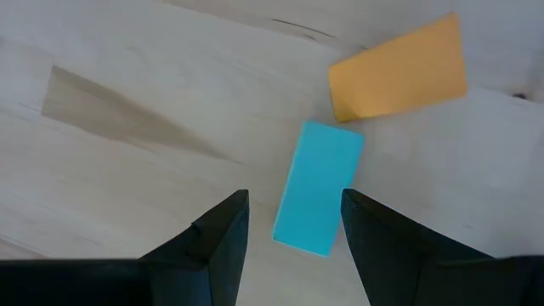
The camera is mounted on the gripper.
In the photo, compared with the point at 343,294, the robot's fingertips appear higher.
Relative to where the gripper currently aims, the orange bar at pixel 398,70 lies 0.042 m right and 0.050 m up.
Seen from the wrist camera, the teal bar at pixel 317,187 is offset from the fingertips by 0.010 m right.
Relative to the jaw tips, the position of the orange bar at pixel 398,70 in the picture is higher.
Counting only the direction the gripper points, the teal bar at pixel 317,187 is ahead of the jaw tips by 0.019 m.
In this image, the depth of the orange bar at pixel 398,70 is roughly 0.115 m.
